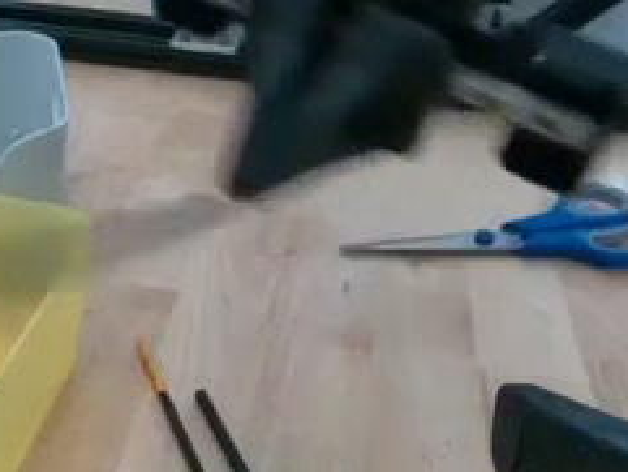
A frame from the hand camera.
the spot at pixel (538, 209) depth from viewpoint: 53.0 centimetres
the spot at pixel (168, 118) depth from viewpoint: 57.6 centimetres
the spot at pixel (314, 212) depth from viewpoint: 49.1 centimetres
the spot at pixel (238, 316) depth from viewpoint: 39.5 centimetres
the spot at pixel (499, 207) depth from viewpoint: 52.7 centimetres
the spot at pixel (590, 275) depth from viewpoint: 47.4 centimetres
